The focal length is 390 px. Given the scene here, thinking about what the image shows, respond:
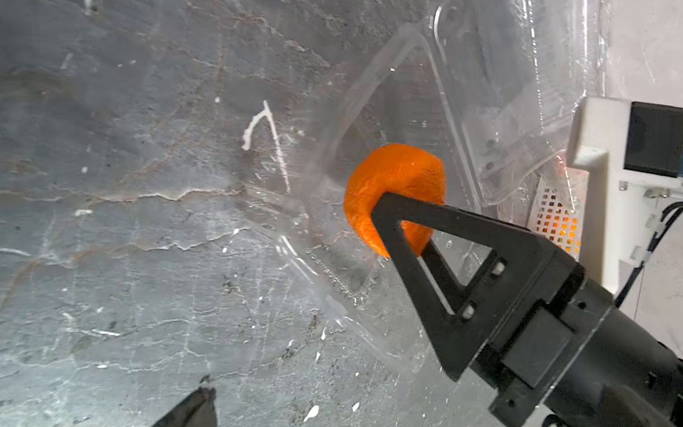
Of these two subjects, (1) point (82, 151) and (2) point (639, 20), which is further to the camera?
(2) point (639, 20)

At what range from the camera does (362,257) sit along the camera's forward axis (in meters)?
0.287

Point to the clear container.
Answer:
(397, 102)

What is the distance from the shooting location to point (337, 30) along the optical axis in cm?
22.7

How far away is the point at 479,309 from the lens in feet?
0.518

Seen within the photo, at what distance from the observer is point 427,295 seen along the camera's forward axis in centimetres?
17.2

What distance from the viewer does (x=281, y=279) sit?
23.4 cm

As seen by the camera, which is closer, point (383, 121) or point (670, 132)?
point (670, 132)

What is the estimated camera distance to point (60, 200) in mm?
154

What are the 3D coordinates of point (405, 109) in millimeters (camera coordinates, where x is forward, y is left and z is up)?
(291, -51, 75)

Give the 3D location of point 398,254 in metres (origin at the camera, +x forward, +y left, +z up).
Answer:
(0.184, -0.028, -0.018)

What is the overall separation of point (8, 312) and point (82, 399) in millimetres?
44

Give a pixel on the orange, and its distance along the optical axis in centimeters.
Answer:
[397, 173], 18.9 centimeters

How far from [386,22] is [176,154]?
0.158 metres

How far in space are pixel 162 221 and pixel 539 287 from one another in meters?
0.159

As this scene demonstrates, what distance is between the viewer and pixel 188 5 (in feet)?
0.552

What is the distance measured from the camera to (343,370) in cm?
29.7

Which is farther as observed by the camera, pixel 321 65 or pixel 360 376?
pixel 360 376

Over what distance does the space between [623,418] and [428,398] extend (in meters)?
0.377
